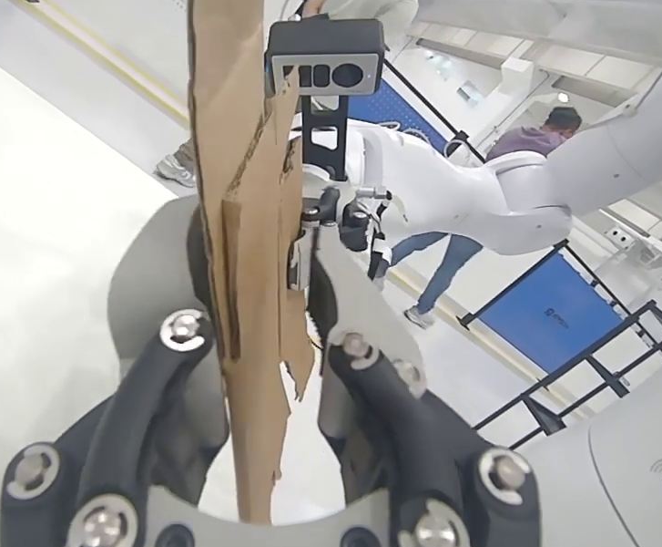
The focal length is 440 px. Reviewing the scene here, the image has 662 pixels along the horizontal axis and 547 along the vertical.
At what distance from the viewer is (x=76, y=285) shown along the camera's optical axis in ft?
1.137

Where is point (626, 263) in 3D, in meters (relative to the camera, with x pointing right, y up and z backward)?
(3.018, 0.104, -4.792)

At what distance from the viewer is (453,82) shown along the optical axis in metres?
5.702

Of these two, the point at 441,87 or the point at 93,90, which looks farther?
the point at 441,87

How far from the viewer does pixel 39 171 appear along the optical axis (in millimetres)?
403

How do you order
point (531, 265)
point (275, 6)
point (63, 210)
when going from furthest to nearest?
1. point (531, 265)
2. point (275, 6)
3. point (63, 210)

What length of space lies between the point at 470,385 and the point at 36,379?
3.109 meters

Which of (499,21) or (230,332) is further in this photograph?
(499,21)

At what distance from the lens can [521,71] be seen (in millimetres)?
5585

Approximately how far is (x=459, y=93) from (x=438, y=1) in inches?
64.24

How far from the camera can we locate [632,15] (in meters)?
4.928

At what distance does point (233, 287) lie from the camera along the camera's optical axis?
0.100 meters

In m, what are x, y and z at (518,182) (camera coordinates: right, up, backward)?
(0.194, 0.095, -0.473)

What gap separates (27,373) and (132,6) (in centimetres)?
291.5

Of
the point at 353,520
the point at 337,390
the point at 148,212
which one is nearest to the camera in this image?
the point at 353,520

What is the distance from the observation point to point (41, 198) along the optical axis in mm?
379

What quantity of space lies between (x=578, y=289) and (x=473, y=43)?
378.9 centimetres

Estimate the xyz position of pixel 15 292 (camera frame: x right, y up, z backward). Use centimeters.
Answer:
(-23.3, -1.5, -29.4)

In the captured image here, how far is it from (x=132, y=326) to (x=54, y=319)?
270 mm

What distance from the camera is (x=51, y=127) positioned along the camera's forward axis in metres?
0.472

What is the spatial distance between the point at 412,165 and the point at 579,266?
4.038m

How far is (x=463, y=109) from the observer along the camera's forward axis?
5.708m

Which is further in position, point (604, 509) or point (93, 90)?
point (93, 90)
